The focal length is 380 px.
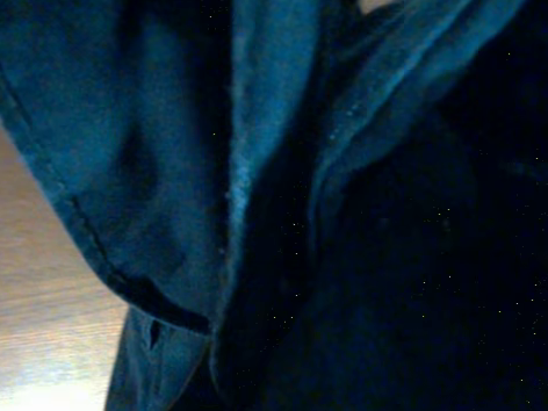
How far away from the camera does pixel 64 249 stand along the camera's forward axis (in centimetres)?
28.5

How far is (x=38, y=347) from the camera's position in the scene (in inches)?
11.16

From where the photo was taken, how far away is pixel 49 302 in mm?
284

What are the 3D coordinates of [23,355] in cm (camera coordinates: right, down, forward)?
(-19.5, 11.7, 28.3)

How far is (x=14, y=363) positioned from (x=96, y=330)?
0.07m

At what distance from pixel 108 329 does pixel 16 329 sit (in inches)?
2.82

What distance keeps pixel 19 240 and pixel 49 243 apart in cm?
2.4

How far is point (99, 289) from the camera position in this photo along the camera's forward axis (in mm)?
287

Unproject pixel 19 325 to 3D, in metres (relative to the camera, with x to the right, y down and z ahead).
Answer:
(-0.199, 0.094, 0.283)

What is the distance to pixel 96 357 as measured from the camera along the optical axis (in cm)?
28.7

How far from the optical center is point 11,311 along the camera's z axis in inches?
11.10

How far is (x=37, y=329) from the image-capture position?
0.28 metres

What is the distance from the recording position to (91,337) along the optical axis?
28.6cm

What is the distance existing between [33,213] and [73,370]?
0.418ft

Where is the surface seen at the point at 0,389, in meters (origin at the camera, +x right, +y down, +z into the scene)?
(-0.213, 0.144, 0.282)

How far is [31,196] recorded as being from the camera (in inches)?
11.16
